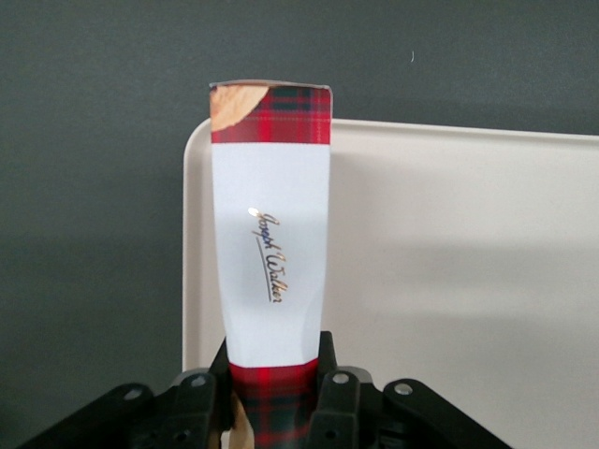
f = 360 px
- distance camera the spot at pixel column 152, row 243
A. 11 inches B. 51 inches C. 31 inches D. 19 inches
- A
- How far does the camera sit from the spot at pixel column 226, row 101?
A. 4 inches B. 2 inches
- A
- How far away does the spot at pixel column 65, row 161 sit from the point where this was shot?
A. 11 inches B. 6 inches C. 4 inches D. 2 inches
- A
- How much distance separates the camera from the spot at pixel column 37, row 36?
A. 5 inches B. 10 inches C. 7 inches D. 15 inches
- B
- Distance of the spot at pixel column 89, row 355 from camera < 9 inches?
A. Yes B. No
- B
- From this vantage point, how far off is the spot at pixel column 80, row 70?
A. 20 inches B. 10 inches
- B
